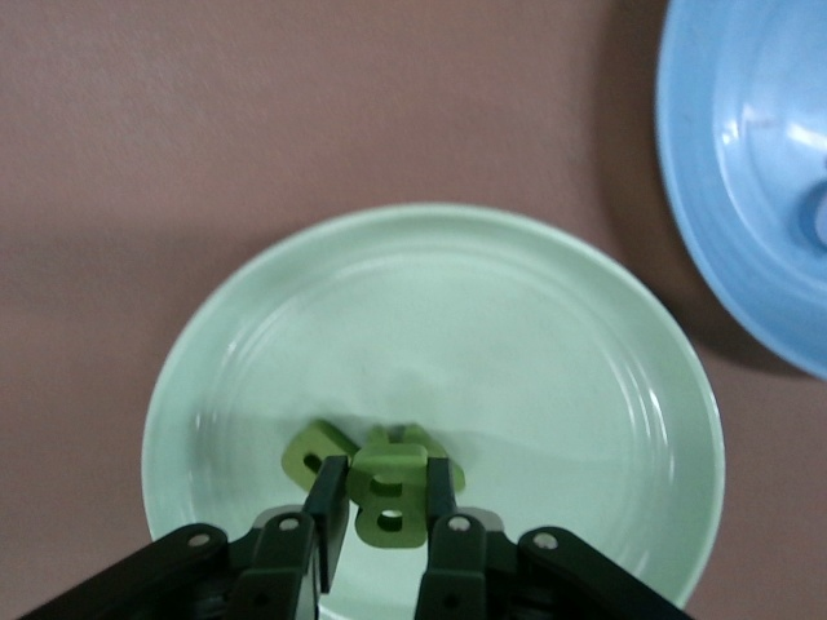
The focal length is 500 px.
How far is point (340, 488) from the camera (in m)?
0.146
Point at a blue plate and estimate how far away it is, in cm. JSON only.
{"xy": [742, 74], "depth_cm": 15.9}
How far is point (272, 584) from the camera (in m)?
0.089
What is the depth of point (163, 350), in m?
0.189
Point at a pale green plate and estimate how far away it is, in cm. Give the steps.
Position in the image: (472, 323)
Edges: (171, 353), (719, 424)
Size in pixels = √((719 − 171)² + (424 − 353)²) = 553 px
True size ≈ 17.9 cm
Distance = focal length × true size ÷ size in pixels = 500 × 17.9 ÷ 553 = 16.2 cm
